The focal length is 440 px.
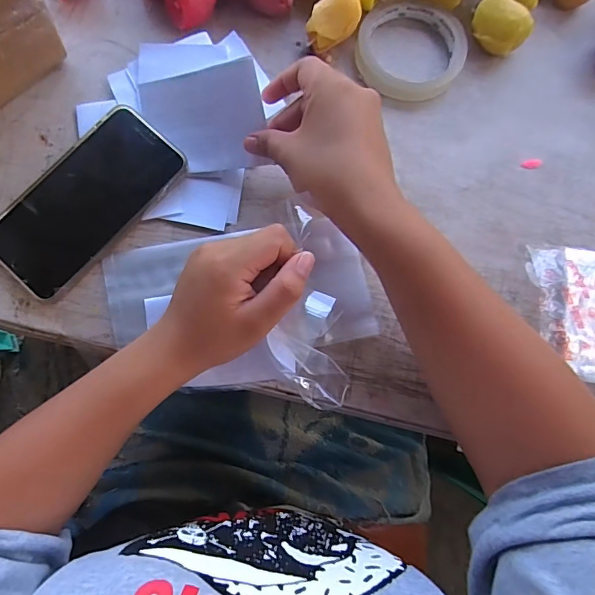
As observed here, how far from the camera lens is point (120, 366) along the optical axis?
0.286 m

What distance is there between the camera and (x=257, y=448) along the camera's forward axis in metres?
0.467

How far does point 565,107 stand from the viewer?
414 millimetres

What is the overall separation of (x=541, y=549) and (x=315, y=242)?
0.782 feet

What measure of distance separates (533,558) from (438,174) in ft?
0.905

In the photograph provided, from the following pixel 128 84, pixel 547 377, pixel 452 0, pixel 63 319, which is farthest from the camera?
pixel 452 0

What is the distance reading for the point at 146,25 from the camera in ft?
1.267

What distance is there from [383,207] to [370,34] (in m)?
0.222

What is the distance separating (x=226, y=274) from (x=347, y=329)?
12.6 cm

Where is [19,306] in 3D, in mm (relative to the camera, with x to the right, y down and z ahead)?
(-213, 7, 313)

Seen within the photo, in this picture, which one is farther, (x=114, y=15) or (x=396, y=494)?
(x=396, y=494)

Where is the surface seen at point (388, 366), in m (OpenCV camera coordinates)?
(0.067, 0.053, 0.342)

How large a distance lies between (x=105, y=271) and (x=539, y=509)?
32.0 centimetres

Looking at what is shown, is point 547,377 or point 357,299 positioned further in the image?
point 357,299

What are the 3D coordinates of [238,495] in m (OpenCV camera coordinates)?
(-0.061, 0.201, 0.431)

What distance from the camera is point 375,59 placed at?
38.7cm

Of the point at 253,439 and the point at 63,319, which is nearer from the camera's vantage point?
the point at 63,319

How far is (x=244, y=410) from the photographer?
471 millimetres

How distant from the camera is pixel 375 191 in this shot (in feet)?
0.875

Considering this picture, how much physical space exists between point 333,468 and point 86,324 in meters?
0.308

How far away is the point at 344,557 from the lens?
0.275 meters

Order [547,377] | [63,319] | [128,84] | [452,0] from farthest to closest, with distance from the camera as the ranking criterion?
[452,0]
[128,84]
[63,319]
[547,377]

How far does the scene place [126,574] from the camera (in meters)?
0.226
